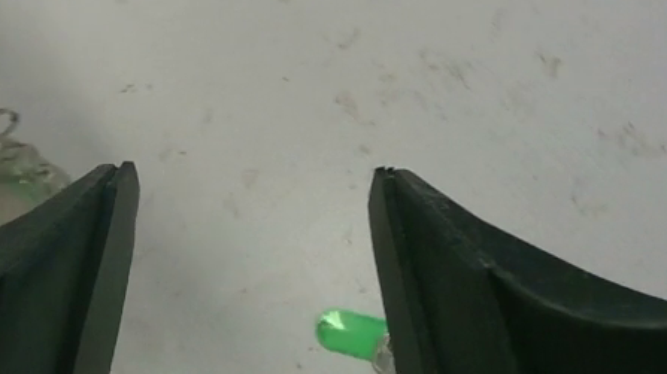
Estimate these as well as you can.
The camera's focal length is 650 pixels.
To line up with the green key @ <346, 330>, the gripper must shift right.
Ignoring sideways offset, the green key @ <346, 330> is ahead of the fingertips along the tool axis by 5 cm.
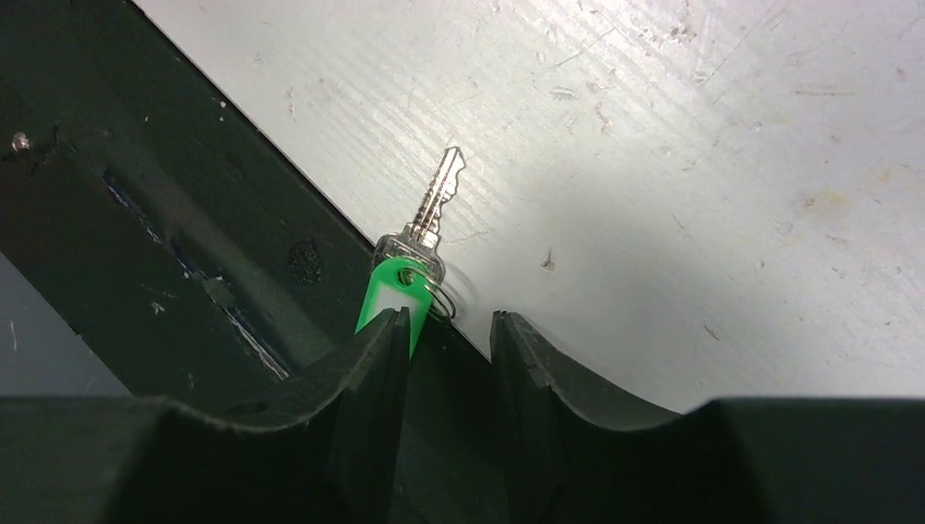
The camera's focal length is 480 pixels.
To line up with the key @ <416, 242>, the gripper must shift left.
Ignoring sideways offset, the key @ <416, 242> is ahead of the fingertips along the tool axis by 2 cm.
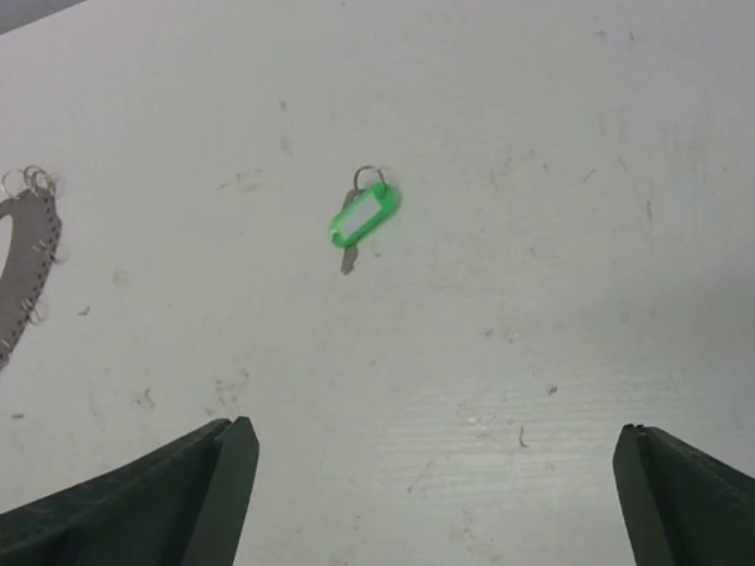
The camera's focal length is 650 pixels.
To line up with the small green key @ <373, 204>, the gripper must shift left.
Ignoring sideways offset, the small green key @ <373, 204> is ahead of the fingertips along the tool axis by 23 cm.
